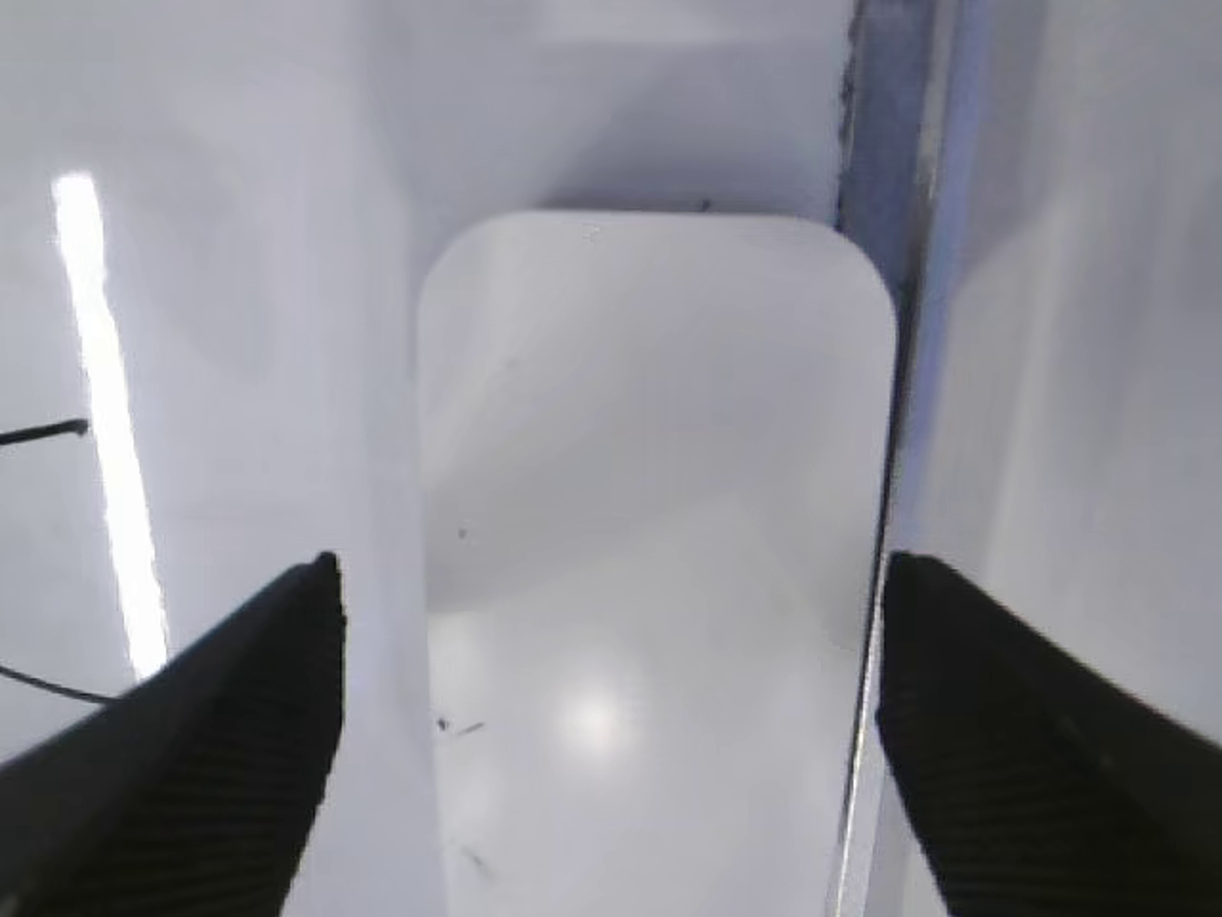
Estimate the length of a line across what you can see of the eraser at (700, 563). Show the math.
Physical size ≈ 5.9 cm
Endpoints: (426, 563), (871, 563)
Apparent size = 871 - 426 = 445 px
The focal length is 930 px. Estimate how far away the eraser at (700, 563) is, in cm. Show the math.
Distance = focal length * physical size / apparent size = 930 * 5.9 / 445 = 12.3 cm
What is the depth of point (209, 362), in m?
0.15
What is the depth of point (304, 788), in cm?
10.7
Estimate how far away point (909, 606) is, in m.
0.11
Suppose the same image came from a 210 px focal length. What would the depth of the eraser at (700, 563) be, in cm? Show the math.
Distance = focal length * physical size / apparent size = 210 * 5.9 / 445 = 2.8 cm
